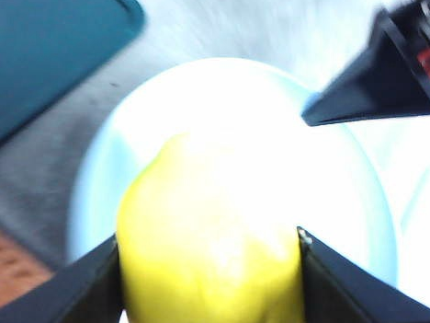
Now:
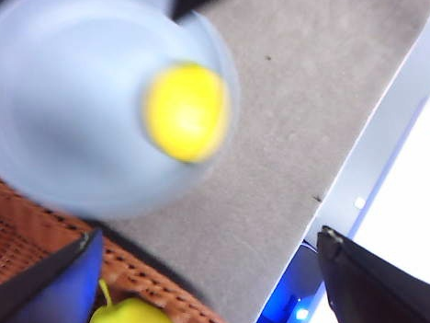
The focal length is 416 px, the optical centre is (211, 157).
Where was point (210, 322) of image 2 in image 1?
out of view
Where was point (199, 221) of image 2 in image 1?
hidden
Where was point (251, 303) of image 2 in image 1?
out of view
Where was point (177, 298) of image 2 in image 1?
out of view
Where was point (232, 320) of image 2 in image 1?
out of view
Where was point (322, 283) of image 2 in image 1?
on the gripper
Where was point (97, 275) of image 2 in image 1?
on the gripper
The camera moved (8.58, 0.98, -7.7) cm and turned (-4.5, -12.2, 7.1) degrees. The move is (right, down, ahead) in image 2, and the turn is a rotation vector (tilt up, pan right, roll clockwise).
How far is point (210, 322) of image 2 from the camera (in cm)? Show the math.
Same point in image 1: out of view, so can't triangulate
Depth ≈ 32.6 cm
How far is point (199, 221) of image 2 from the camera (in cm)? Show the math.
Same point in image 1: hidden, so can't triangulate
Depth ≈ 39.9 cm
